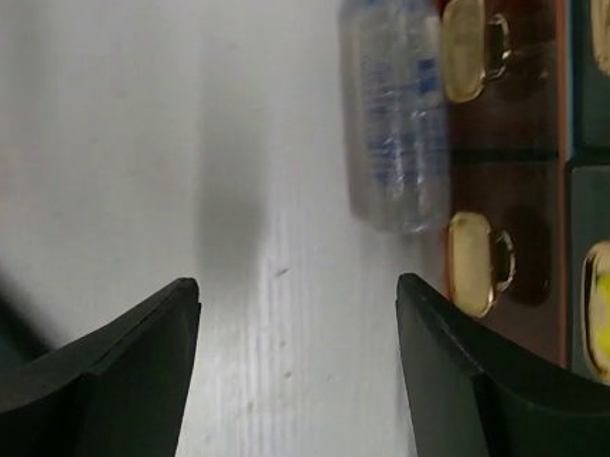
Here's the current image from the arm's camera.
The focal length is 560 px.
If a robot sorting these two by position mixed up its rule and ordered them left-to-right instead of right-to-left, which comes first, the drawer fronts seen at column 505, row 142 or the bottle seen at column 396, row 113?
the bottle
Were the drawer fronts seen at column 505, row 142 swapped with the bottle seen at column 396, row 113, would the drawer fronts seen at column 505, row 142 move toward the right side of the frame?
no
